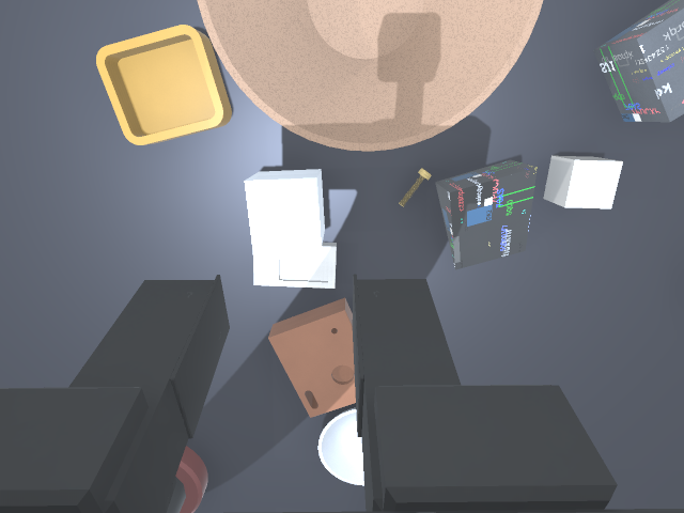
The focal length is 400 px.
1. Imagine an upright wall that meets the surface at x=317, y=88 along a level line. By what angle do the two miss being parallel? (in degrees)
46 deg
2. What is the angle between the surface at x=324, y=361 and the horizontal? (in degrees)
0 deg
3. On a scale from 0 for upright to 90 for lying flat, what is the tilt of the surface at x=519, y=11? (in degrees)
44 deg
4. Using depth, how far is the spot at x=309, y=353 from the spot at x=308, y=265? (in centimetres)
7 cm
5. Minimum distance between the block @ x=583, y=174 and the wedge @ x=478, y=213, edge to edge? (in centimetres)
2 cm
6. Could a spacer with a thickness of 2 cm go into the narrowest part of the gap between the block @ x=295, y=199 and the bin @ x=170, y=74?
yes
